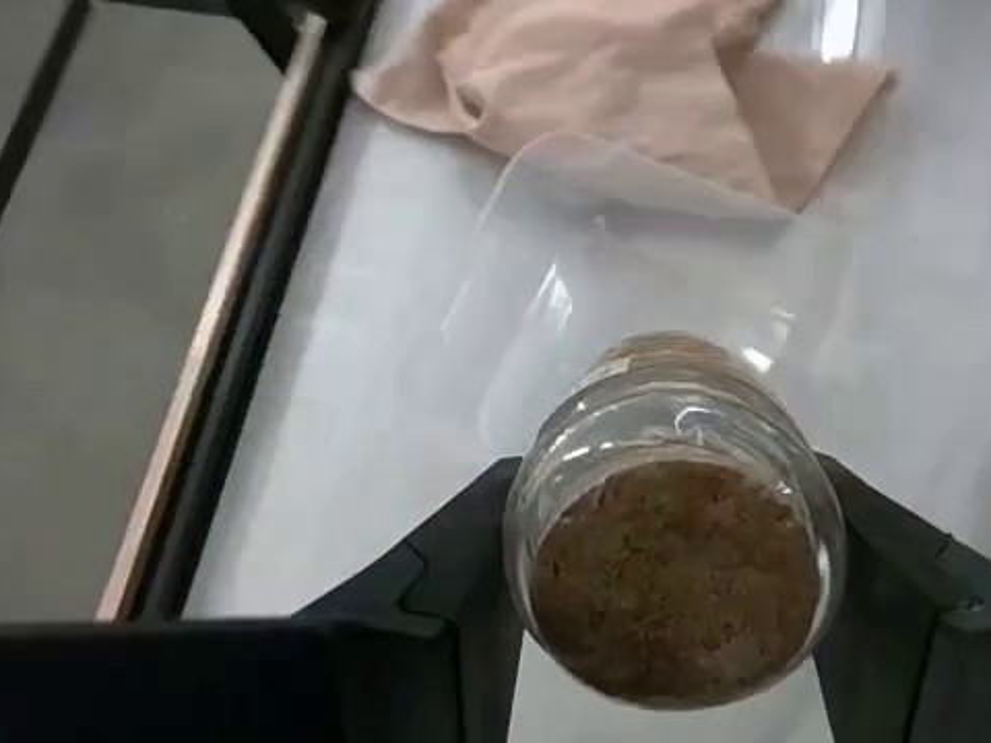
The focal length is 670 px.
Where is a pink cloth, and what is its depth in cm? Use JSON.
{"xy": [641, 73], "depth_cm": 29.4}
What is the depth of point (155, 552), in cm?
31.7
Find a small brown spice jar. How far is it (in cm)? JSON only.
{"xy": [678, 533], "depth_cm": 7.4}
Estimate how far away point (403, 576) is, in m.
0.066
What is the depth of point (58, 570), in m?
1.231
